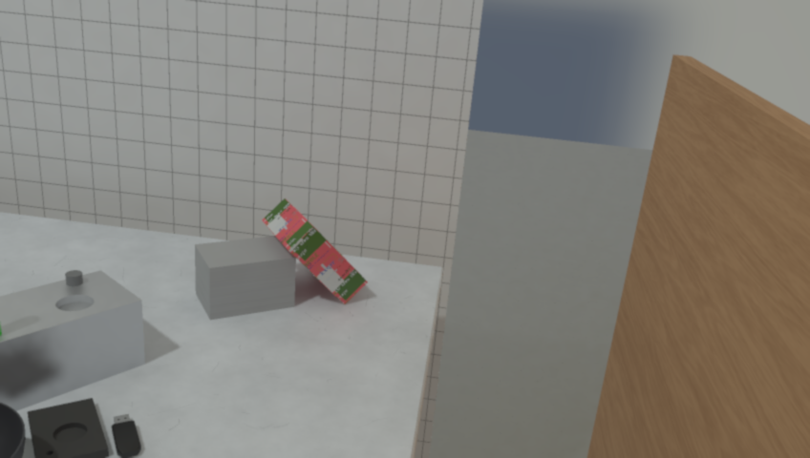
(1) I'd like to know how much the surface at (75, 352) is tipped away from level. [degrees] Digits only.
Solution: 90
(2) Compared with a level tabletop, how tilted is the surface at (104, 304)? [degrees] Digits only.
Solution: 1
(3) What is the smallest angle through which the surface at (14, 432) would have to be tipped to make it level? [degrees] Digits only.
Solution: 73
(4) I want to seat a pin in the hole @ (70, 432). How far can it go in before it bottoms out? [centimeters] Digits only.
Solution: 0.5
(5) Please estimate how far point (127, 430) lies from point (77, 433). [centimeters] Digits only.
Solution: 3.9
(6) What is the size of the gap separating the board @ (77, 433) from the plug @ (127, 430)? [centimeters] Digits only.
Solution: 0.6
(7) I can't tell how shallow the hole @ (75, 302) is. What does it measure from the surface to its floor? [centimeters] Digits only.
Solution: 0.7
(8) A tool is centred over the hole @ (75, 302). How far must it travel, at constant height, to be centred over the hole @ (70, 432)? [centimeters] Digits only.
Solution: 10.7
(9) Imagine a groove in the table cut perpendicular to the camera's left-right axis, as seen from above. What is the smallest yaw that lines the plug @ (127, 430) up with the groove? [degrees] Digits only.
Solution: 29
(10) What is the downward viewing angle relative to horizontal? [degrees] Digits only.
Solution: 21
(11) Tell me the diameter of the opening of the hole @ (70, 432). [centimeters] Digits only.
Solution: 2.5
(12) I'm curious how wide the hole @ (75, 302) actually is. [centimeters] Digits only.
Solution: 3.2
